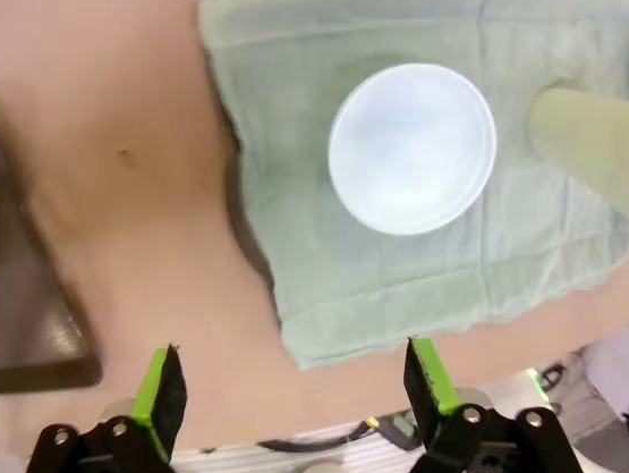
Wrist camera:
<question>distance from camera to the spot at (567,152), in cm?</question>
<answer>Roughly 26.4 cm.</answer>
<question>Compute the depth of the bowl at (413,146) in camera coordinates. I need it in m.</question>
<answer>Roughly 0.250 m.</answer>
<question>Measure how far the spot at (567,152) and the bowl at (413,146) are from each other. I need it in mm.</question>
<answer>Roughly 128 mm.</answer>
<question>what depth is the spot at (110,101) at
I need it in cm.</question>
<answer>Roughly 26.0 cm.</answer>
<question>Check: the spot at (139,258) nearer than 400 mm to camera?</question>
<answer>Yes.</answer>
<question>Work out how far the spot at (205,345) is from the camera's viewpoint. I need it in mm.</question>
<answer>Roughly 373 mm.</answer>
